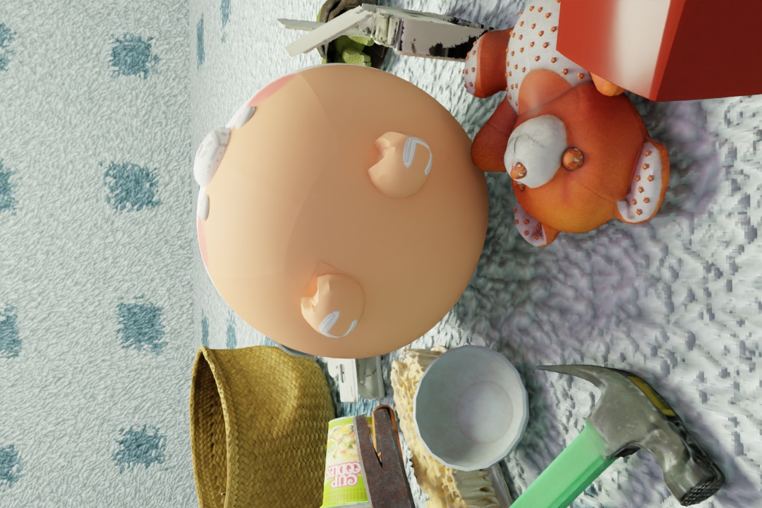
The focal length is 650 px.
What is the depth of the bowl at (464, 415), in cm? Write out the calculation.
Opposite edges: (470, 345), (470, 471)
True span ≈ 11.0 cm
Apparent span = 471 - 345 = 126 px
Depth = focal length * true span / apparent span = 650 * 11.0 / 126 = 56.7 cm
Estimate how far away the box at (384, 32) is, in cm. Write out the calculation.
Opposite edges: (279, 21), (490, 28)
True span ≈ 19.7 cm
Apparent span = sqrt((490 - 279)^2 + (28 - 21)^2) = 211 px
Depth = focal length * true span / apparent span = 650 * 19.7 / 211 = 60.7 cm
